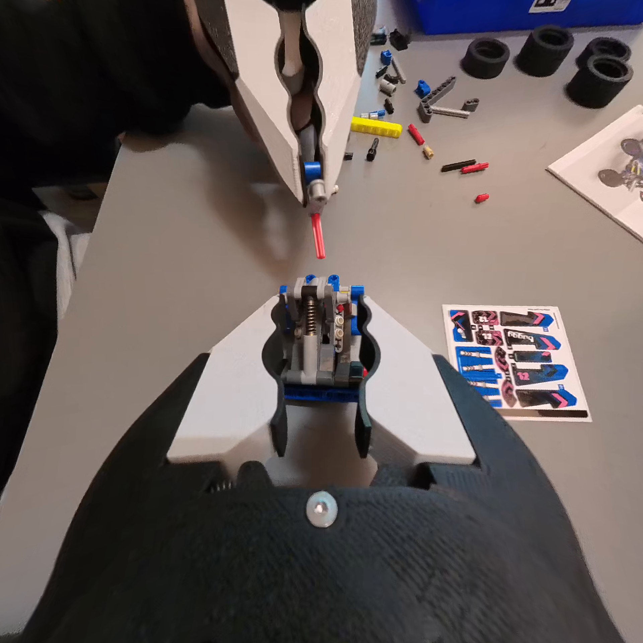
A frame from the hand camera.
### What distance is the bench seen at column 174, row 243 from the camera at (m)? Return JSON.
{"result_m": 0.215}

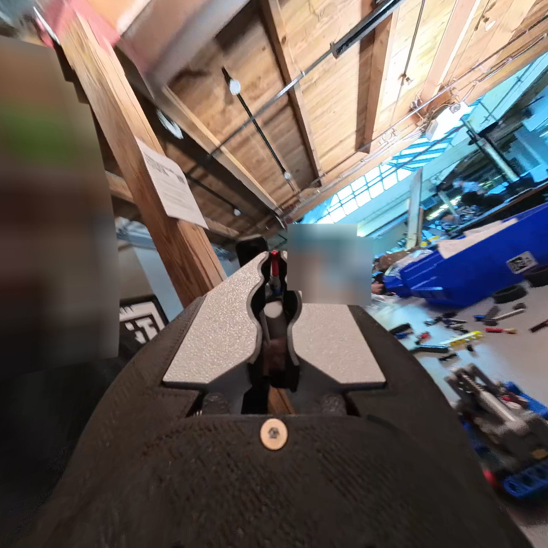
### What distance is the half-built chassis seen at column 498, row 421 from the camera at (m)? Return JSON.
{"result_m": 0.149}

